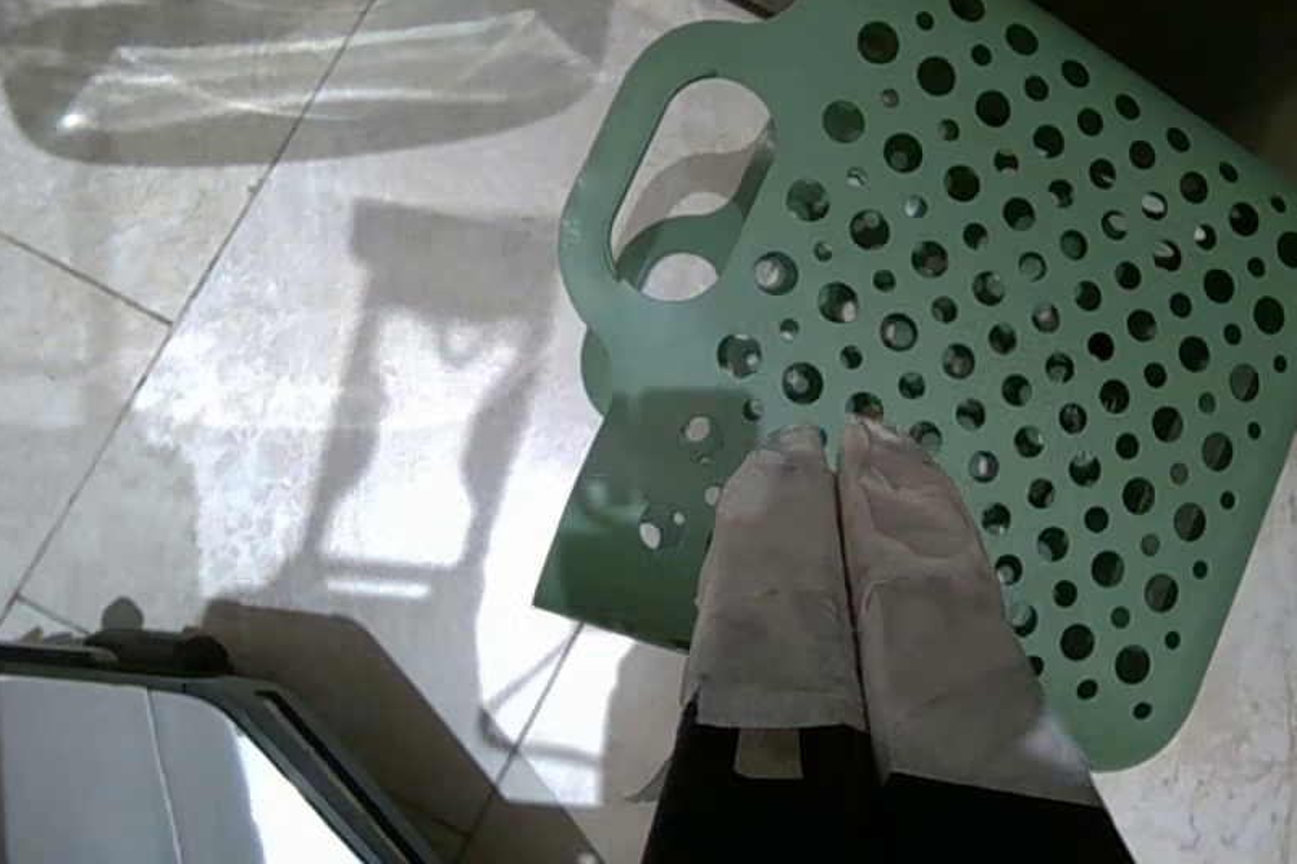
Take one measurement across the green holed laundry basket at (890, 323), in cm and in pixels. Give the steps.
Physical size ≈ 36.0 cm
Edge pixels: (567, 203), (1280, 468)
Apparent size = √((1280 − 567)² + (468 − 203)²) = 761 px
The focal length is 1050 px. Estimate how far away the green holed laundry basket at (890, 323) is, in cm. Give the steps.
Distance = focal length × physical size / apparent size = 1050 × 36.0 / 761 = 49.7 cm
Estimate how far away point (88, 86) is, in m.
0.716
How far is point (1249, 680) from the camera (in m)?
0.718
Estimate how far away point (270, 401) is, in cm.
70.4
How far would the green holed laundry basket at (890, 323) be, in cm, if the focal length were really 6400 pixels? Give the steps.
Distance = focal length × physical size / apparent size = 6400 × 36.0 / 761 = 302.8 cm
